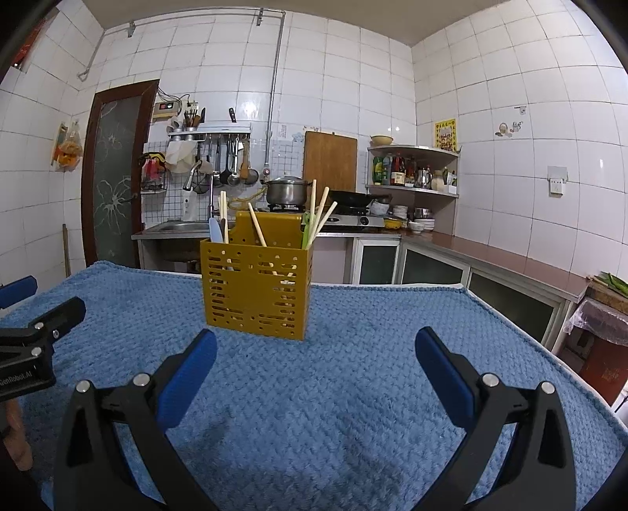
Which one is closer up, pixel x=351, y=153 or pixel x=399, y=389?
Pixel x=399, y=389.
distance camera pixel x=397, y=242
(Unit: metres) No need to be exact.
1.4 metres.
What depth does the camera see pixel x=183, y=170 at? (Unit: metres) No need to be exact.
1.3 metres.
Give me the depth of pixel x=232, y=85. (Unit: metres) No need to be exact.
1.4 metres.
